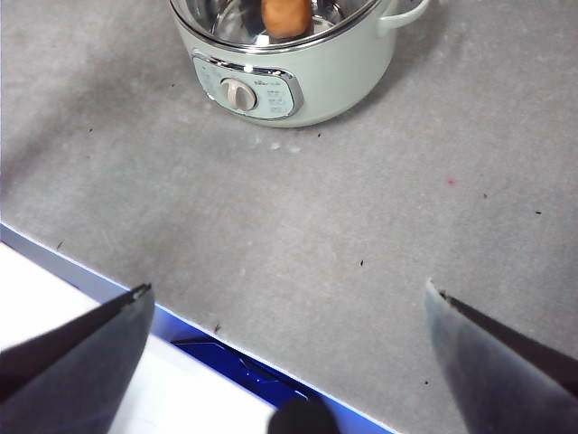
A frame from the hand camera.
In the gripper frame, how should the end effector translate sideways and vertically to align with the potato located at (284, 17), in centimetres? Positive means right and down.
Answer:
[-1.1, -11.2]
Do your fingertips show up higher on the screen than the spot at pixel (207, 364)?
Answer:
yes
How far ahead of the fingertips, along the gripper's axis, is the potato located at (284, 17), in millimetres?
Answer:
373
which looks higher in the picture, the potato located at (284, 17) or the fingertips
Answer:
the potato located at (284, 17)
